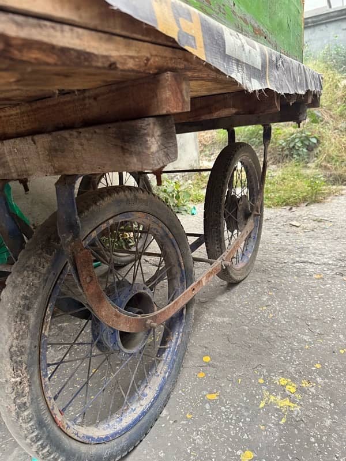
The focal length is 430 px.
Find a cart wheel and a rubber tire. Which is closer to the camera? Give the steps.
Cart wheel: pixel (233, 208), depth ≈ 177.2 cm
Rubber tire: pixel (218, 208), depth ≈ 159.3 cm
Compare the depths: 159.3 < 177.2
Closer: rubber tire
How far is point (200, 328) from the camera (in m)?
1.50
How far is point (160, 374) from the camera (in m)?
1.17
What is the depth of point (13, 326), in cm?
86.6
